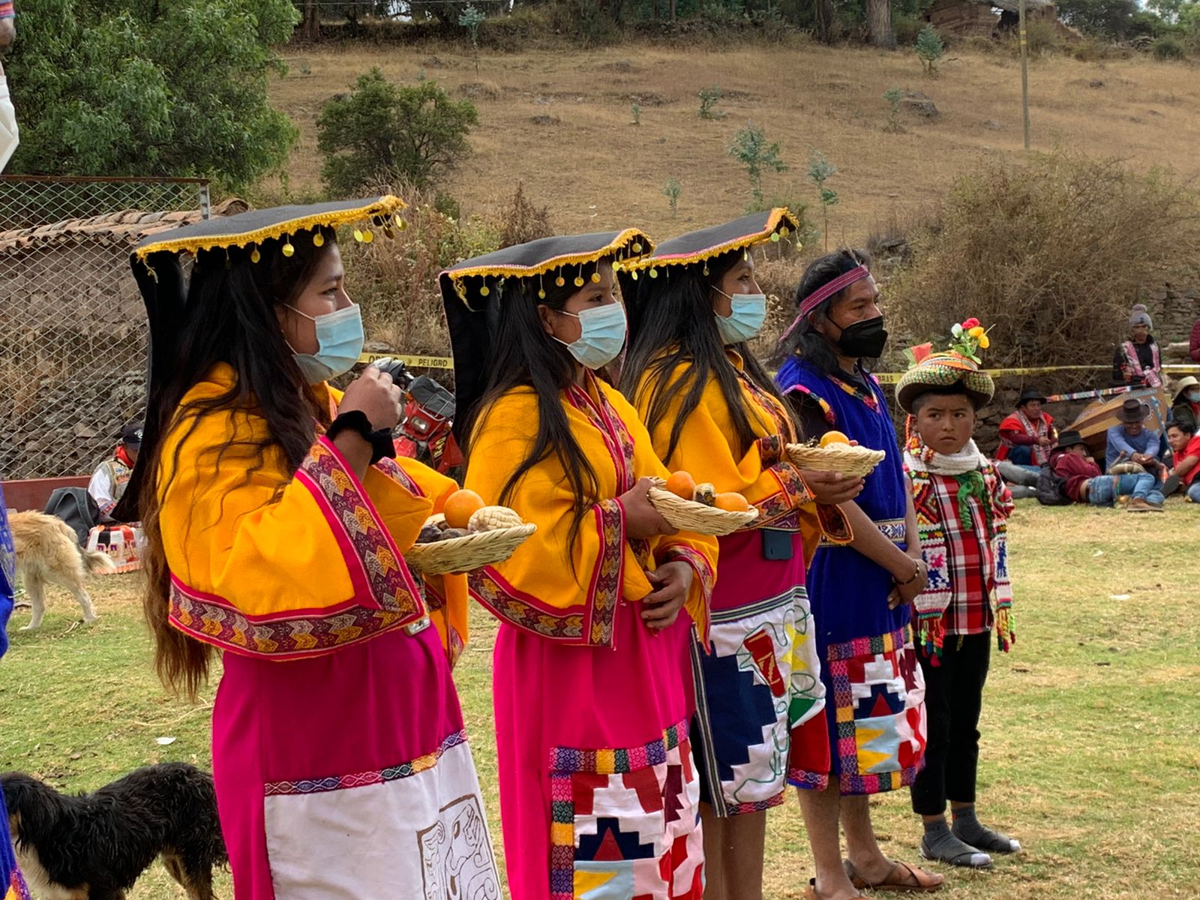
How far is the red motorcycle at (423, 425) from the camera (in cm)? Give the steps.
Edges: (377, 360), (457, 478)
True size: about 45.8 cm
Size in pixels = sqrt((457 - 377)^2 + (478 - 360)^2) = 143 px
Focal length: about 1300 px
Depth = focal length * true size / size in pixels = 1300 * 45.8 / 143 = 416.4 cm
